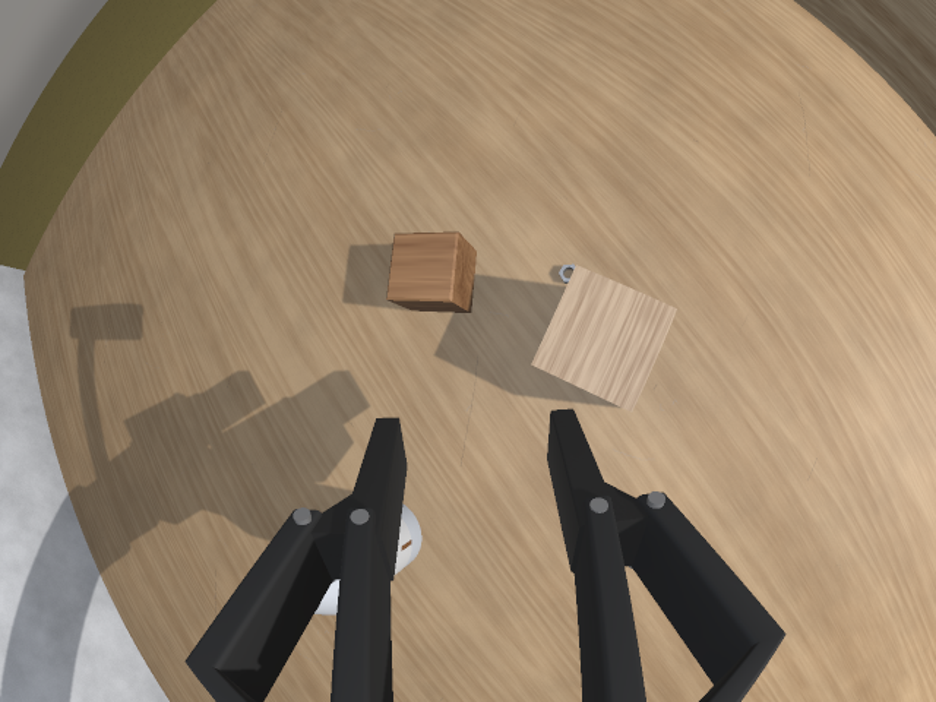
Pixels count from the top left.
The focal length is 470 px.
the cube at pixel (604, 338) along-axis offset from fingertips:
5.6 cm
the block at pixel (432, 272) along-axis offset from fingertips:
10.8 cm
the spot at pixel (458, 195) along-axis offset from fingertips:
17.0 cm
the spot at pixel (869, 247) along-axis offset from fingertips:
8.4 cm
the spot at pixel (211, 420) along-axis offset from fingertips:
13.8 cm
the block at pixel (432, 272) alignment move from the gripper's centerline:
left 1.9 cm; up 1.7 cm
